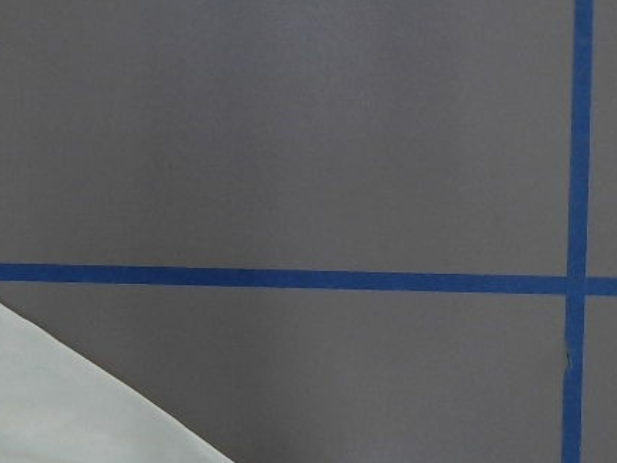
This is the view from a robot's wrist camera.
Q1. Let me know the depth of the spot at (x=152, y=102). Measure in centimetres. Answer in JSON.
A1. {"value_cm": 36.8}

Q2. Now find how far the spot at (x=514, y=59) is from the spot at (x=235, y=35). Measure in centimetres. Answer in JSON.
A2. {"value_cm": 15.1}

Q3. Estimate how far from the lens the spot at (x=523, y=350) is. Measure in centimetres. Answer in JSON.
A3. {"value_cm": 35.8}

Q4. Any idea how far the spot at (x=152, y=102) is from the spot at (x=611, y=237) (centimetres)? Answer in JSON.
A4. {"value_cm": 25.9}

